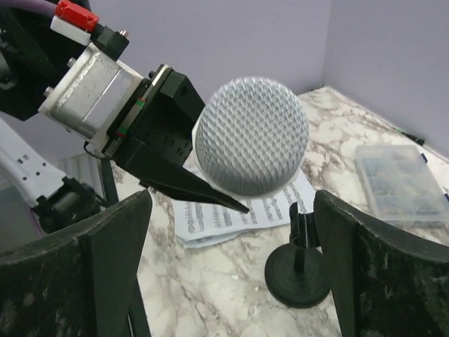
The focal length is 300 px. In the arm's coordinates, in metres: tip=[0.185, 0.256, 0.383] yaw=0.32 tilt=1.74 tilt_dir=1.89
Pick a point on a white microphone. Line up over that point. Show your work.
White microphone: pixel (251, 130)
Where the gripper would land: (231, 197)
Offset right in the image ~ 0.012 m
Offset up in the image ~ -0.005 m (as if seen from straight overhead; perspective puts the point's pixel above the landing spot)
Image right, in the arm's axes = (cos(yaw), sin(yaw)) = (cos(0.32), sin(0.32)) = (0.949, 0.315)
Image up, in the arm's axes = (-sin(yaw), cos(yaw)) = (-0.315, 0.949)
Move = offset right * image right + offset up * image up = 0.012 * (0.949, 0.315) + (-0.005) * (-0.315, 0.949) = (0.013, -0.001) m
Target = tip + move = (0.185, 0.256) + (0.013, -0.001) = (0.198, 0.255) m
Distance to move = sqrt(0.013**2 + (-0.001)**2) = 0.013 m
Already lined up (within 0.02 m)? 0.013 < 0.02, so yes
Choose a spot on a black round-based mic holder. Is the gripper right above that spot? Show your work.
Black round-based mic holder: pixel (297, 281)
Where the gripper would land: (231, 197)
Offset right in the image ~ 0.076 m
Offset up in the image ~ 0.134 m (as if seen from straight overhead; perspective puts the point's pixel below the landing spot)
Image right, in the arm's axes = (cos(yaw), sin(yaw)) = (cos(0.32), sin(0.32)) = (0.949, 0.315)
Image up, in the arm's axes = (-sin(yaw), cos(yaw)) = (-0.315, 0.949)
Move = offset right * image right + offset up * image up = 0.076 * (0.949, 0.315) + 0.134 * (-0.315, 0.949) = (0.030, 0.151) m
Target = tip + move = (0.185, 0.256) + (0.030, 0.151) = (0.215, 0.407) m
Distance to move = sqrt(0.030**2 + 0.151**2) = 0.154 m
Lined up (within 0.02 m)? 0.154 >= 0.02, so no
